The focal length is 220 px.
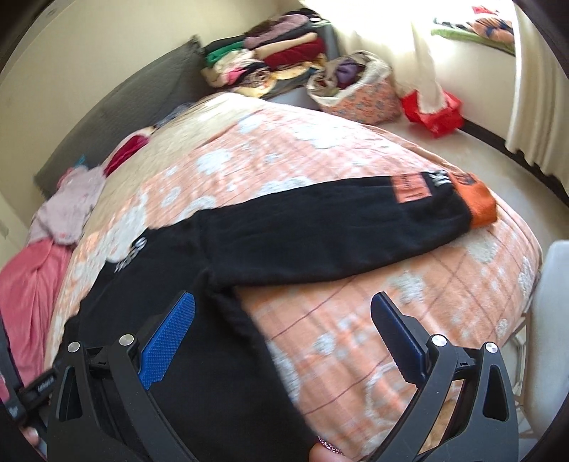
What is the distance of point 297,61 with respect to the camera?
1249 millimetres

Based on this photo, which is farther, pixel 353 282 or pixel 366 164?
pixel 366 164

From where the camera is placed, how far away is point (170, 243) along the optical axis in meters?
0.314

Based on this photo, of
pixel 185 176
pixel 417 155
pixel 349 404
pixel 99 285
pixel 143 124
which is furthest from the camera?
pixel 143 124

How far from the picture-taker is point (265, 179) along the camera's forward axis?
0.351m

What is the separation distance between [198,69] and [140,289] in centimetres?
200.1

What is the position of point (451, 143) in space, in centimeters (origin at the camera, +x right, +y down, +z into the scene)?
(98.7, -52.4, 91.1)

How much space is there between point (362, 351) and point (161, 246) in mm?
323

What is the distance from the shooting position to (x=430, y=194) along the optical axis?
0.207 meters

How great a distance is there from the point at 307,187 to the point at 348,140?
0.456 ft

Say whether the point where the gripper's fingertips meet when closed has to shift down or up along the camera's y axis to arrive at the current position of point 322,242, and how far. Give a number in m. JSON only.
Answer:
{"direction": "up", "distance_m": 0.027}

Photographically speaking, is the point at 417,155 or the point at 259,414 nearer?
the point at 259,414

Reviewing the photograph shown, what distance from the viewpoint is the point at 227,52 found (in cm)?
118.6

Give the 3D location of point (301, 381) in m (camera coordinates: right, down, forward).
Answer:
(0.015, 0.123, 0.150)

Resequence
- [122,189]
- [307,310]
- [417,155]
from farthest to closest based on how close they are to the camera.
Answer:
[122,189] > [417,155] > [307,310]

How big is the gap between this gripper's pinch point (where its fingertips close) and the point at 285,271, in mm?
78

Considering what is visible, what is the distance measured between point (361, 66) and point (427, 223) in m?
1.351

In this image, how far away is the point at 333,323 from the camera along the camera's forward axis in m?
0.175

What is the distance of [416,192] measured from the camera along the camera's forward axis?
0.221m

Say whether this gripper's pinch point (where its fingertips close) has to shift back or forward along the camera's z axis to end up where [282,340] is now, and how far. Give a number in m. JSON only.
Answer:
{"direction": "forward", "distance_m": 0.048}

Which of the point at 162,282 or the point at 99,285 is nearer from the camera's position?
the point at 162,282

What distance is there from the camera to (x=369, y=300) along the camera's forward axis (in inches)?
7.00

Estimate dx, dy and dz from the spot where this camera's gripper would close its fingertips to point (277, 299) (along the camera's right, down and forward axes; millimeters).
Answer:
(-6, 27, 74)

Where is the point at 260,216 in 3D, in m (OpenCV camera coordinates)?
(-0.028, -0.021, 0.276)

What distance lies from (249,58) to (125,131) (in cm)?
123.9

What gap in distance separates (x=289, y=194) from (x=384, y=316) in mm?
220

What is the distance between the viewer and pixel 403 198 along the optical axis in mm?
224
